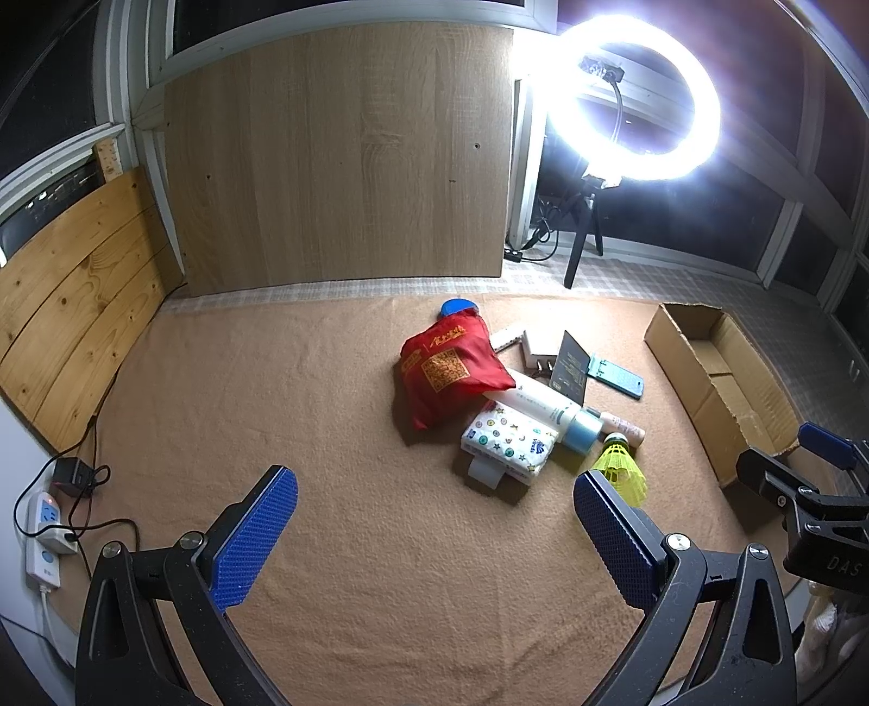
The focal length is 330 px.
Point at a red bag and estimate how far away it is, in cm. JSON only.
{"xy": [451, 364], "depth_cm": 30.9}
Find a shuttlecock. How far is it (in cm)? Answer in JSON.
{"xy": [619, 469], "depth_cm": 23.3}
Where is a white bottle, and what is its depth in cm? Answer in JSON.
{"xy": [577, 430], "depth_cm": 28.8}
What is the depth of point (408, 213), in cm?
44.7
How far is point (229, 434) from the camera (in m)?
0.305
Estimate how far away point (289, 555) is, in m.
0.228
